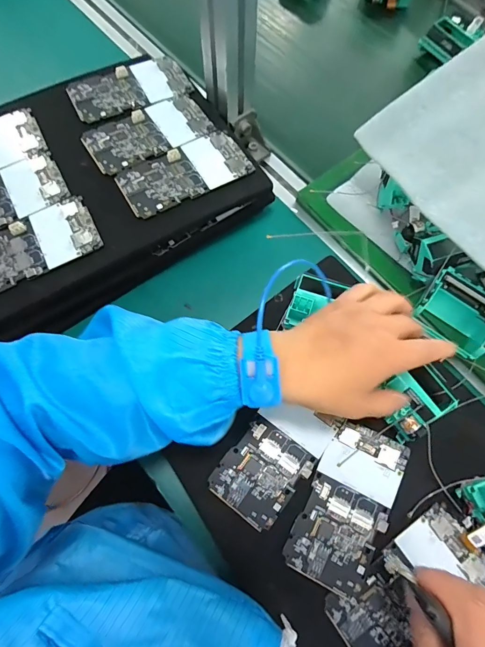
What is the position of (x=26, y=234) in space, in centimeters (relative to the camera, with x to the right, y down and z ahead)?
(-21.0, -8.6, 35.4)

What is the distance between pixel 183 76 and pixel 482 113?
31.7cm

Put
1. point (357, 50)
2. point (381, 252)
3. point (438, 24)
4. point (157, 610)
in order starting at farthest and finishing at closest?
point (357, 50) → point (438, 24) → point (381, 252) → point (157, 610)

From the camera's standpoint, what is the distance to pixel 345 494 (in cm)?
30.2

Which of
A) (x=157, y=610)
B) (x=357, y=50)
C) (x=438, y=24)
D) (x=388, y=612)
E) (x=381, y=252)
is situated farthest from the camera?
(x=357, y=50)

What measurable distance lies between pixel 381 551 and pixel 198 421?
19.2 centimetres

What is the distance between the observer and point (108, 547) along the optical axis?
29.8 cm

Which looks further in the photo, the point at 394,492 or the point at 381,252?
the point at 381,252

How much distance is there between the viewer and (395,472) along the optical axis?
30.8cm

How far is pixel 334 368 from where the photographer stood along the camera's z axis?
0.253m

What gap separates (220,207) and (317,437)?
0.806 feet

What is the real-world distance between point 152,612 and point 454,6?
834 mm

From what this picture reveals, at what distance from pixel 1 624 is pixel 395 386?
0.294 m

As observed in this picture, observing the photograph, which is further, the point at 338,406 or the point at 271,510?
the point at 271,510

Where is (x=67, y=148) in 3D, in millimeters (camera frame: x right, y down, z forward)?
(-185, -184, 391)

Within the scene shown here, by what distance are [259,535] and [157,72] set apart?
51.1 centimetres

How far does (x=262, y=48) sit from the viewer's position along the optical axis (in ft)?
1.855

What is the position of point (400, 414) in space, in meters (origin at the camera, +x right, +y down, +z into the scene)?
(0.135, 0.078, 0.307)

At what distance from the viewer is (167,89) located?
434 millimetres

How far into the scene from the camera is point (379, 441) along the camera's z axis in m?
0.317

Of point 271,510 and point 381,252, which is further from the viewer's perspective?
point 381,252

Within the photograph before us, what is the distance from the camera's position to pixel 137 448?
257 millimetres

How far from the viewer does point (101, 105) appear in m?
0.416
